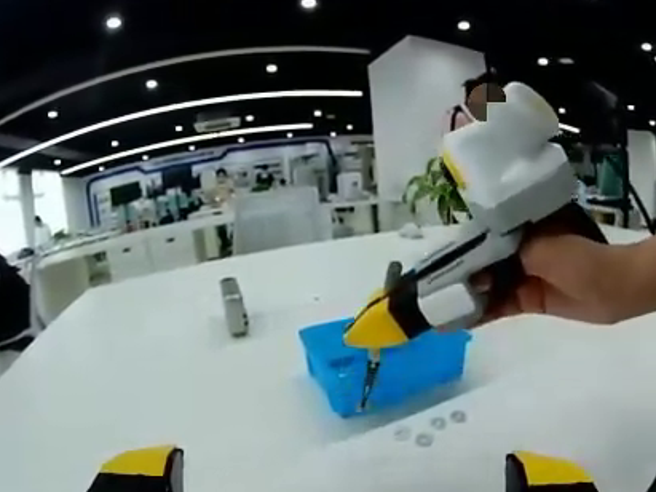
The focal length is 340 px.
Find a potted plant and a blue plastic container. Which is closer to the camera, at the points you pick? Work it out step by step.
Potted plant: at (433, 187), depth: about 77.3 cm
Blue plastic container: at (426, 363), depth: about 33.7 cm
Depths: 33.7 < 77.3
Closer: blue plastic container
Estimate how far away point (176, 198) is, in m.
4.535
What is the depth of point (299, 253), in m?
1.046
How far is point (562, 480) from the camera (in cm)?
6.9
